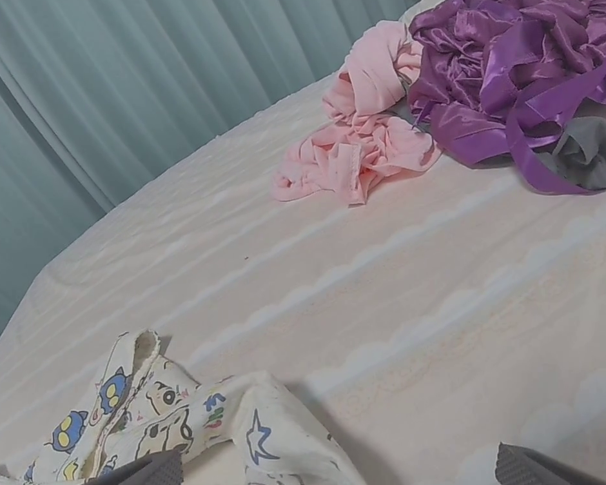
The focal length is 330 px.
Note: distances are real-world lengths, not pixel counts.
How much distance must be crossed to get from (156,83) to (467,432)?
1472mm

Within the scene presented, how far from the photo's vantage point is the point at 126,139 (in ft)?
4.228

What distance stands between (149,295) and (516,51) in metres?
0.427

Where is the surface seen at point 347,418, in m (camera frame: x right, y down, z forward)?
(0.021, 0.084, 0.145)

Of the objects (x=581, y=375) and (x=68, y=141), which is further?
(x=68, y=141)

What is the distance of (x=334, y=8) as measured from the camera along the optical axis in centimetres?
124.3

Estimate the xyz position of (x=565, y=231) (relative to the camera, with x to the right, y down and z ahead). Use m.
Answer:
(0.152, -0.011, 0.162)

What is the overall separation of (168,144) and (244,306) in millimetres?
1287

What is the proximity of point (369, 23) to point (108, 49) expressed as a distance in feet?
3.496

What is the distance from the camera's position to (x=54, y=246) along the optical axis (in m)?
1.416

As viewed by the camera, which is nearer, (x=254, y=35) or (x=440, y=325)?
(x=440, y=325)

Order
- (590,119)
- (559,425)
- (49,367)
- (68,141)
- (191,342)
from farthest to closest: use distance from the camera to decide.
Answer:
(68,141), (49,367), (191,342), (590,119), (559,425)

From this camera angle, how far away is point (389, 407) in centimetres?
14.0

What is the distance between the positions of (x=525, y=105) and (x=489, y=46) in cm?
7.0

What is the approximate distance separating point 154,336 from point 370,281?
18.7 centimetres

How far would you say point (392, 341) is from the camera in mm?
167

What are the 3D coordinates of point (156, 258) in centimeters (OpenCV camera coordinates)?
(-20.5, 1.9, 44.8)

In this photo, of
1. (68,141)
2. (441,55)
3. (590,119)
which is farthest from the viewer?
(68,141)

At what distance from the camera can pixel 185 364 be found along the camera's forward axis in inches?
9.32

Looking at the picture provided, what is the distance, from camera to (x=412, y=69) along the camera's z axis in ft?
1.076

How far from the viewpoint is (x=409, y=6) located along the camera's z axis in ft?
4.388

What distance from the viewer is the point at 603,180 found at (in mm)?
168

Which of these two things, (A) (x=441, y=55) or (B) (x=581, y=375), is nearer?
(B) (x=581, y=375)
